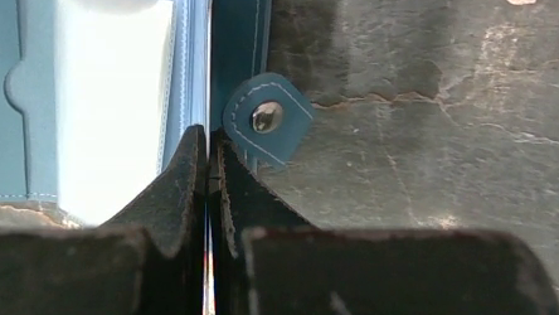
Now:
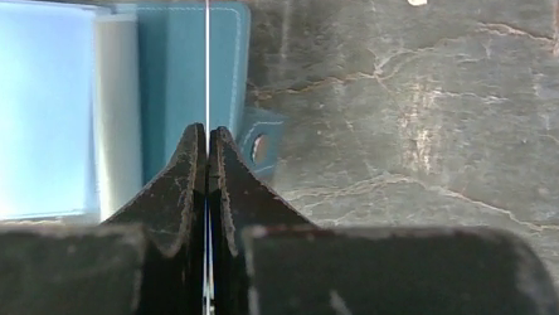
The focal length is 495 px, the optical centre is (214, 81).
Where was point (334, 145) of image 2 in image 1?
[367, 183]
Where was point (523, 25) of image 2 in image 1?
out of view
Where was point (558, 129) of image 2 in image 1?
out of view
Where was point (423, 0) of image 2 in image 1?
out of view
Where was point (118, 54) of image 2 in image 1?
moved
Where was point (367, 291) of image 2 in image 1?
on the gripper
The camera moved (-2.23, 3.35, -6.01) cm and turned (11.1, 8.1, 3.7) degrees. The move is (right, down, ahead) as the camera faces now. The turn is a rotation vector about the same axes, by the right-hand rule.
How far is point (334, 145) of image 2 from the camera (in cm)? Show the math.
Same point in image 1: (367, 183)
Lens distortion: small
Corrected for the turn = (367, 183) rotated by (-11.1, -8.1, -3.7) degrees = (309, 275)
Disparity in y = 275 - 145 = 130 px
Pixels from centre = 275 - 81 = 194 px
Depth = (focal length × move down - pixels from centre × move ahead) / disparity = (495 × 3.35 - 194 × (-6.01)) / 130 = (1658.25 - (-1165.94)) / 130 = 2824.19 / 130 = 21.7 cm
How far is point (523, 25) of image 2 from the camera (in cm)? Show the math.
Same point in image 1: out of view, so can't triangulate
Estimated depth ≈ 19.7 cm
